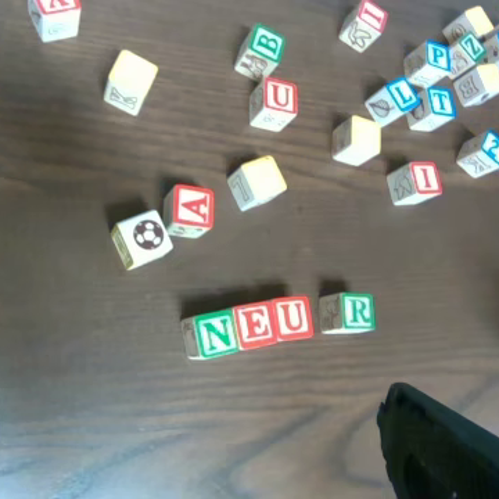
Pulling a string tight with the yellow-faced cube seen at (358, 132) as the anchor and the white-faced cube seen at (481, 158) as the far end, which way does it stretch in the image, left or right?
Right.

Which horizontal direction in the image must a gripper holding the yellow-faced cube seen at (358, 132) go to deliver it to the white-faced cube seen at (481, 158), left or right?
Right.

